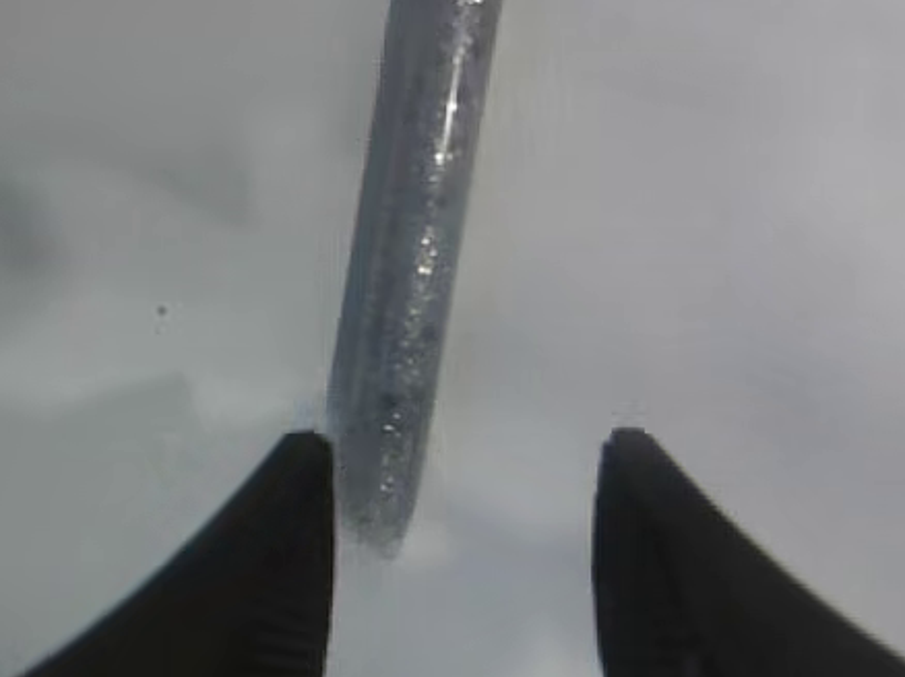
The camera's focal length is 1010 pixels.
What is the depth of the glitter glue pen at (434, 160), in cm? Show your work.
Physical size: about 1.8 cm
Edges: (368, 150), (474, 167)
Apparent size = sqrt((474 - 368)^2 + (167 - 150)^2) = 107 px
Depth = focal length * physical size / apparent size = 1010 * 1.8 / 107 = 17.0 cm
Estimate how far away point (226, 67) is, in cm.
17.3
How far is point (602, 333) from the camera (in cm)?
17.5
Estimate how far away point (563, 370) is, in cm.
17.5
